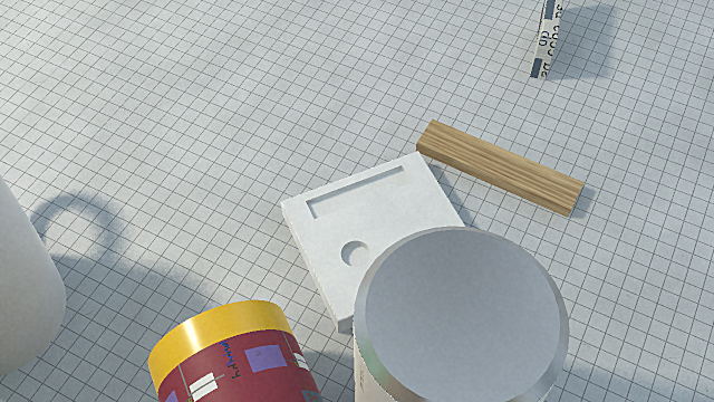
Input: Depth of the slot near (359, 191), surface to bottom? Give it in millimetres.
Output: 4
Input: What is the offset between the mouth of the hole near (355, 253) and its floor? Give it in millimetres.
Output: 5
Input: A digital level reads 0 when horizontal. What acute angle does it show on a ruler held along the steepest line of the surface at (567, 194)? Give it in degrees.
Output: 0
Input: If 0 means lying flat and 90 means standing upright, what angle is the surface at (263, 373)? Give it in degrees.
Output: 22
